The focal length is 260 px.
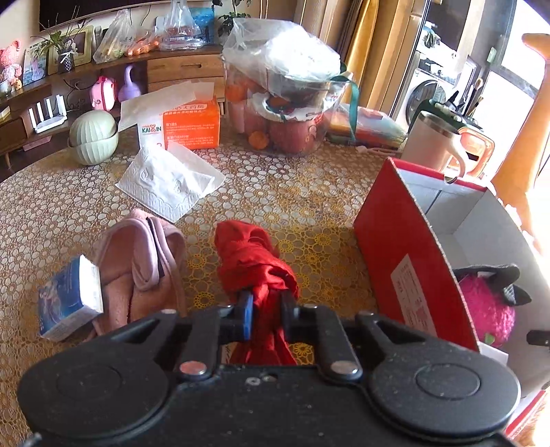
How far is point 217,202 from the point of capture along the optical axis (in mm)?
304

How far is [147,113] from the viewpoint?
0.310 m

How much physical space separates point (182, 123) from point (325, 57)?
0.799 feet

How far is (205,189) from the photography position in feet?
0.998

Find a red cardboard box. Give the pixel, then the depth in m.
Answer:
[396,261], 0.208 m

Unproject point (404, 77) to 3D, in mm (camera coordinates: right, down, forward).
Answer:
(802, -936, 1165)

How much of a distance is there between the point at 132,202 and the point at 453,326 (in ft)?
1.131

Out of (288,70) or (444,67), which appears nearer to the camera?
(288,70)

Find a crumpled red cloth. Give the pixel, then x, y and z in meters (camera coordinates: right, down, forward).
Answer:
(251,261), at (-0.010, 0.015, 0.137)

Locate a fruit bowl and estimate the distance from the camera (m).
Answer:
(285, 112), 0.348 m

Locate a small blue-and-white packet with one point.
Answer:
(68, 295)

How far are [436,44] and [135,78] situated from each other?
1.923m

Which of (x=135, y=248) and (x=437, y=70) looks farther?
(x=437, y=70)

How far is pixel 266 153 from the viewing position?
394 millimetres

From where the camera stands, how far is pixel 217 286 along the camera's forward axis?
0.755ft

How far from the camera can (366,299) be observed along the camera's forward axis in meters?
0.242

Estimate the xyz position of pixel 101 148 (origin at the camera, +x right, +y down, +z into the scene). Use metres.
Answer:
(-0.244, -0.125, 0.297)

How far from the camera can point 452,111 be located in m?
0.387

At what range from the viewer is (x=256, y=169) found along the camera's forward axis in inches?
14.20

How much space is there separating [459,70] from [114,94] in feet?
8.266

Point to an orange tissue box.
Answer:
[190, 124]

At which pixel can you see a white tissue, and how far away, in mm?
(167, 182), 300 mm

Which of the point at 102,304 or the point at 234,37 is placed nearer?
the point at 102,304
